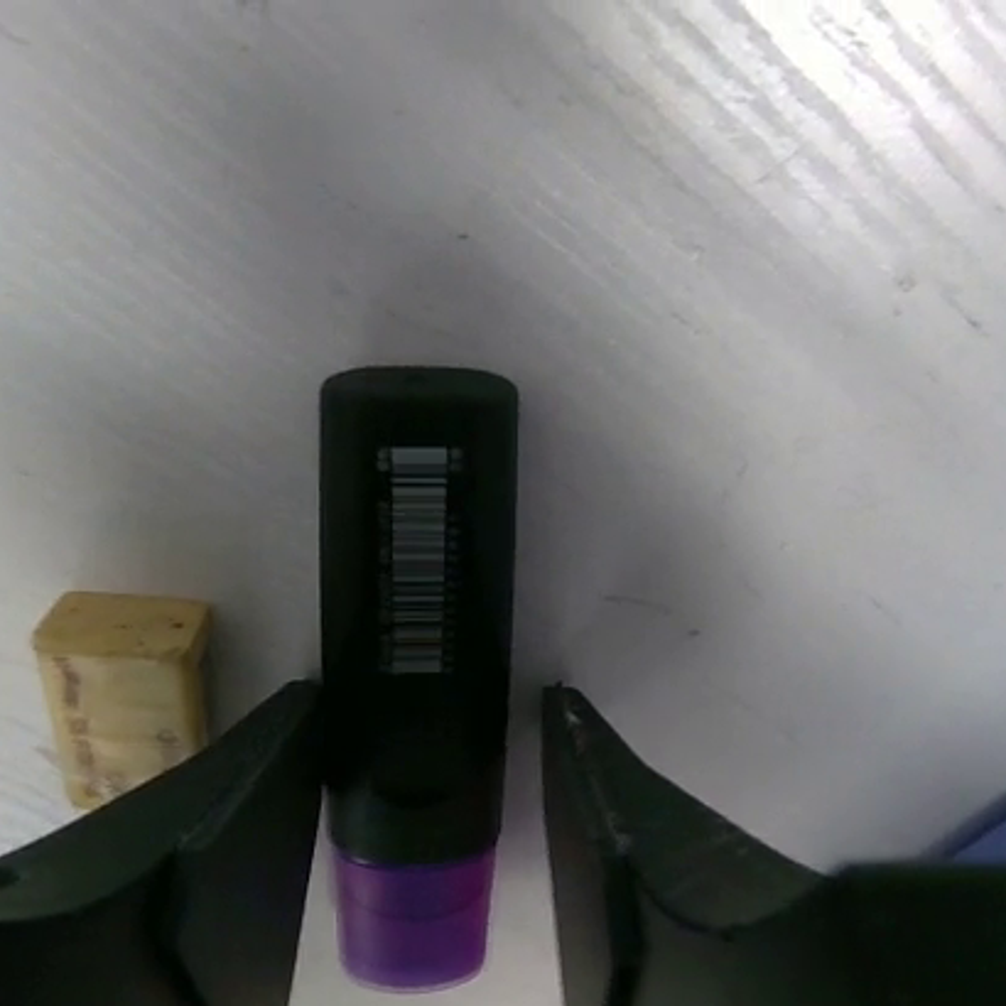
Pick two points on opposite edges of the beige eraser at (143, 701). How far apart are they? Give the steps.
Physical size ≈ 2.2 cm
Edges: (47, 697), (204, 704)
Size in the image = √((204 - 47)² + (704 - 697)²) = 157 px
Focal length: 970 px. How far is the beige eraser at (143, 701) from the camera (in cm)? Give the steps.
Depth = focal length × physical size / size in the image = 970 × 2.2 / 157 = 13.6 cm
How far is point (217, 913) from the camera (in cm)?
8.5
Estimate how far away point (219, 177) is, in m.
0.110
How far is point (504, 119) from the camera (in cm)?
10.6
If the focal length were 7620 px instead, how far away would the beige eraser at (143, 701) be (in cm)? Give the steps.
Depth = focal length × physical size / size in the image = 7620 × 2.2 / 157 = 106.8 cm
